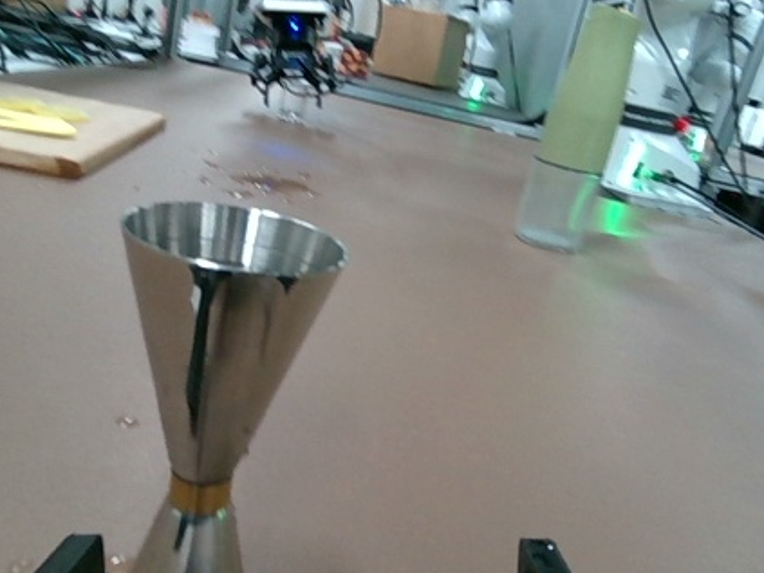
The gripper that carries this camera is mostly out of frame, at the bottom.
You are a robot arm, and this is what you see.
Is the jigger at (x=203, y=450) rightward of where the gripper currently is? no
From the wrist camera's point of view, how high or low is the jigger at (x=203, y=450) relative to the gripper's aim? Answer in a sentence. In the gripper frame, the jigger at (x=203, y=450)'s up/down displacement from the approach line is 1.1in up.
